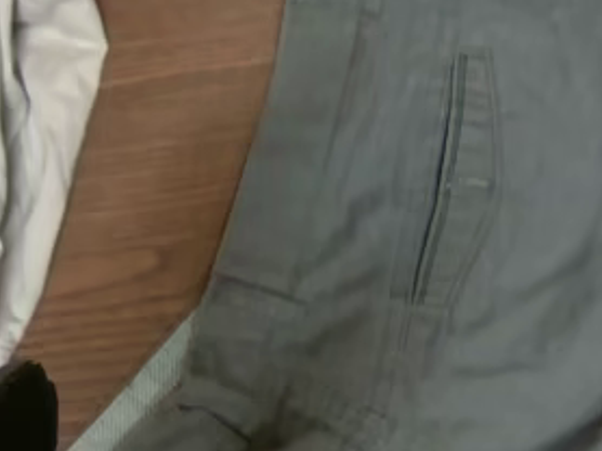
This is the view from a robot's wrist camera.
Please tell me how long the slit back pocket seen at <468, 155> is.
around 0.137 m

Across, is the slit back pocket seen at <468, 155> bigger than 0.02 m?
yes

Estimate the distance from the camera to the slit back pocket seen at <468, 155>.
around 0.371 m

